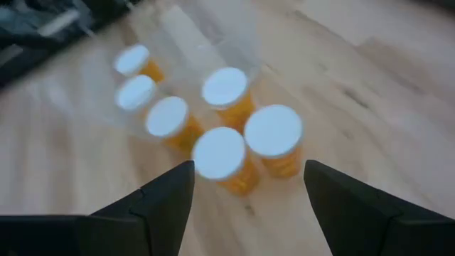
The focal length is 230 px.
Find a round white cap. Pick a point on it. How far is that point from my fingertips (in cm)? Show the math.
Where the fingertips would meet: pixel (250, 168), depth ≈ 10.9 cm
Round white cap: pixel (225, 87), depth ≈ 21.7 cm
Forward = object depth − fingertip depth = 21.7 − 10.9 = 10.8 cm
Right of the fingertips ≈ -1.3 cm
Down from the fingertips ≈ -5.7 cm
Total distance = √(forward² + right² + down²) = √(10.8² + (-1.3)² + (-5.7)²) = 12.3 cm
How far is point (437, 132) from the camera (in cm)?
20.2
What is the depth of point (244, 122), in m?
0.25
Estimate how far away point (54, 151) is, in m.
0.35
